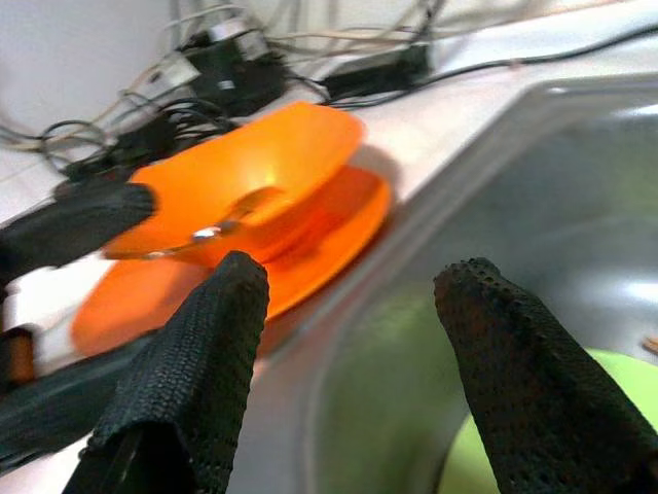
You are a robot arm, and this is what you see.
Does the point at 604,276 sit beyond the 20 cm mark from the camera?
Yes.

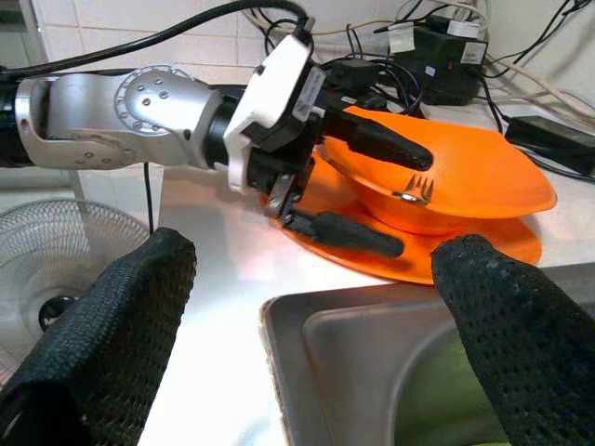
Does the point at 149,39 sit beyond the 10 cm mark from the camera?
Yes.

